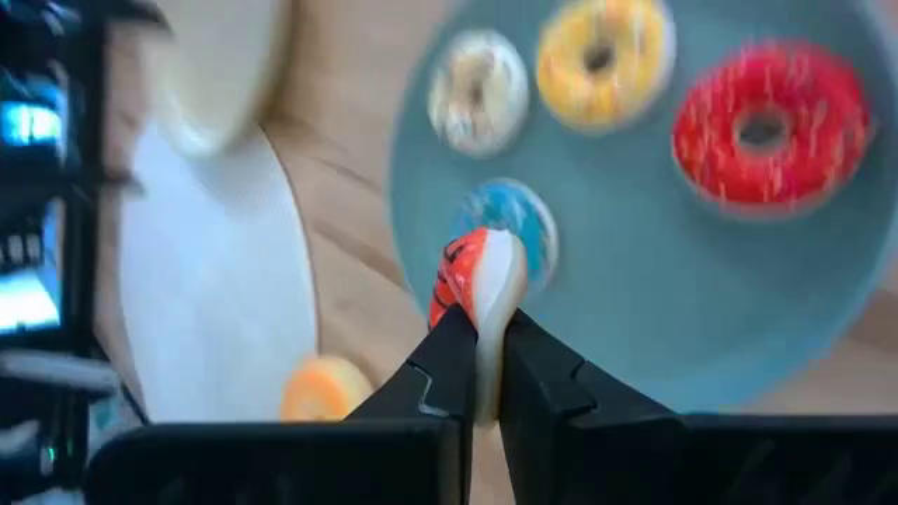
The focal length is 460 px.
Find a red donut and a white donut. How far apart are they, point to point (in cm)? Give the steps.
Red donut: at (775, 124), depth ≈ 13.1 cm
White donut: at (479, 100), depth ≈ 19.1 cm
Difference across the image ≈ 8.5 cm
Depth difference = 19.1 − 13.1 = 6.0 cm
Total distance = √(difference across the image² + depth difference²) = √(8.5² + 6.0²) = 10.4 cm
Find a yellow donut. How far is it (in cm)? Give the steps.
Pixel: (606, 42)
Edges: (538, 65), (672, 65)
Apparent span = 672 − 538 = 134 px
Real span ≈ 4.7 cm
Distance = focal length × real span / apparent span = 460 × 4.7 / 134 = 16.1 cm
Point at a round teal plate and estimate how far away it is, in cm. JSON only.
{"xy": [696, 299], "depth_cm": 15.9}
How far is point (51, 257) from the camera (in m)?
0.607
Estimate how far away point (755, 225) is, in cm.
14.6
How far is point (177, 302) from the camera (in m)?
0.435
